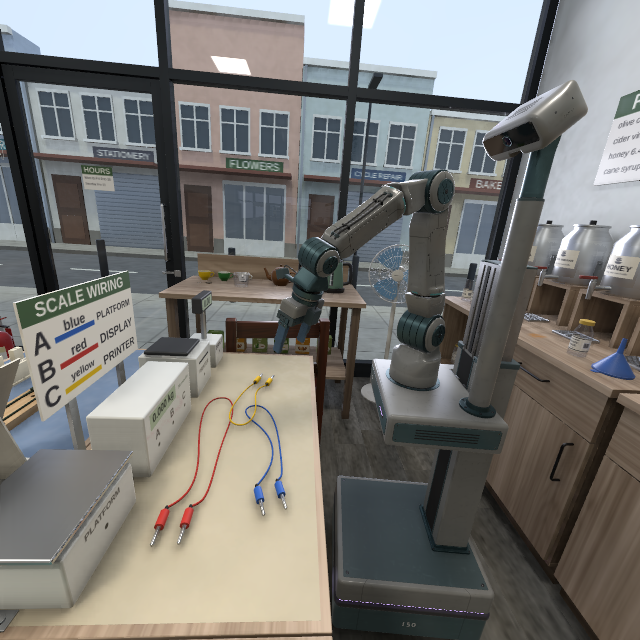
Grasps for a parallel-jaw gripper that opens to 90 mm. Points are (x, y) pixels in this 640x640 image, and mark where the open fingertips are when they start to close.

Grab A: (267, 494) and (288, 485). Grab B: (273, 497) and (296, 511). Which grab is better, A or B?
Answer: A

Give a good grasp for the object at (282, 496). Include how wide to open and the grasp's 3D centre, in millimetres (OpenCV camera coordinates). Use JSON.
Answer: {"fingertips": [[268, 487], [288, 485]], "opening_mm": 38, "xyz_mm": [-79, 318, 589]}

